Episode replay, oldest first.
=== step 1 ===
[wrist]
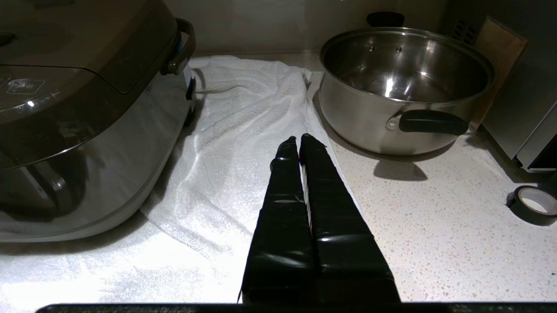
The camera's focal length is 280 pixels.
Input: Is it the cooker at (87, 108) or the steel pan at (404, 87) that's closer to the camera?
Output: the cooker
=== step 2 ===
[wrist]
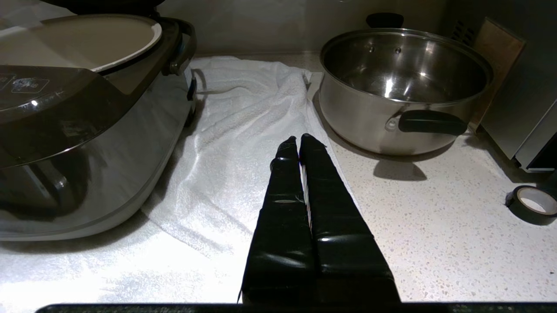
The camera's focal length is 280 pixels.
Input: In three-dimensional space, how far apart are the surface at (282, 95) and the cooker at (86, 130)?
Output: 353 millimeters
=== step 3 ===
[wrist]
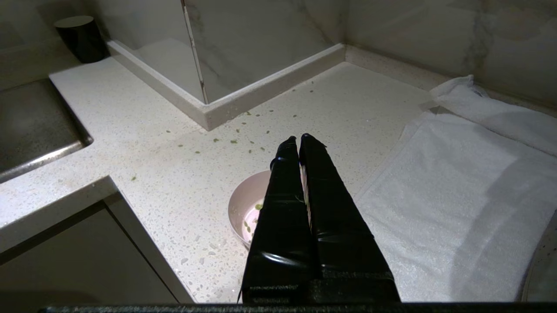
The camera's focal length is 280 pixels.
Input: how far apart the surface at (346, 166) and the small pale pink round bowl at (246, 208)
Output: 171 millimeters
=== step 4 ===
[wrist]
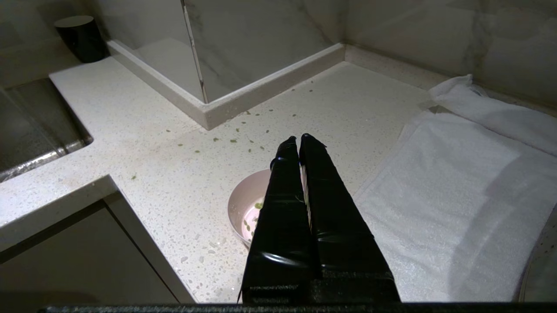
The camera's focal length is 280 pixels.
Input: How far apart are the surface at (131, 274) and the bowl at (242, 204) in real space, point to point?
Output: 413 millimeters
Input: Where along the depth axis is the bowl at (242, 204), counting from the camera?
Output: 370 millimeters
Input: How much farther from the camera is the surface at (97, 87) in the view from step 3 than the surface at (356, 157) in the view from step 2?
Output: 209 millimeters
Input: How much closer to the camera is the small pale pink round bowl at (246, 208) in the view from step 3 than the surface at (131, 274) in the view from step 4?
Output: 237 millimeters
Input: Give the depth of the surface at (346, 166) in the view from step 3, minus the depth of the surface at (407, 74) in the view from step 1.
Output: -77 millimeters
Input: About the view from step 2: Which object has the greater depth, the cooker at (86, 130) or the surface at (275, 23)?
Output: the surface at (275, 23)
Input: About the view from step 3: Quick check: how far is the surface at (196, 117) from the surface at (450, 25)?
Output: 513 millimeters
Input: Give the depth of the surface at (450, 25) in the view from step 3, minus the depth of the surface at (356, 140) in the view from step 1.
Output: 98 millimeters
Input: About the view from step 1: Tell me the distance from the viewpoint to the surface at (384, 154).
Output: 442 millimeters
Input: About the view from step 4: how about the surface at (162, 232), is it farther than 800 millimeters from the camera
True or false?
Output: false
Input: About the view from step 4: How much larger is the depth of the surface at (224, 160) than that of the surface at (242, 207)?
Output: 88 millimeters
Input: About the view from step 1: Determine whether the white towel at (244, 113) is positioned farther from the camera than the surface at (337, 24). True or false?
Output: false
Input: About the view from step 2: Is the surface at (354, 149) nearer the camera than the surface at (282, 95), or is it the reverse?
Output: the surface at (354, 149)
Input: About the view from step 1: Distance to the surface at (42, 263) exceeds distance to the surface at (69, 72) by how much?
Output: 89 millimeters
